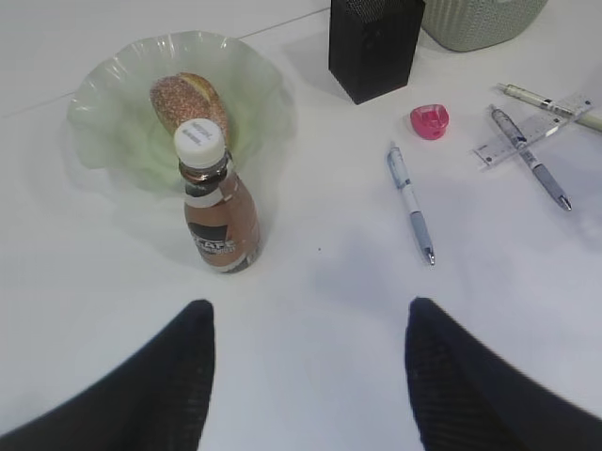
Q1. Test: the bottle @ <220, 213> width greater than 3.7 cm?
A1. yes

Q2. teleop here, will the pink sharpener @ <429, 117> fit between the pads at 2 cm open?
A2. no

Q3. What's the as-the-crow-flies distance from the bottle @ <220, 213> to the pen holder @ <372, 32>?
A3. around 25.0 cm

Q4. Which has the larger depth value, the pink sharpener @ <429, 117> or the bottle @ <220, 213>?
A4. the pink sharpener

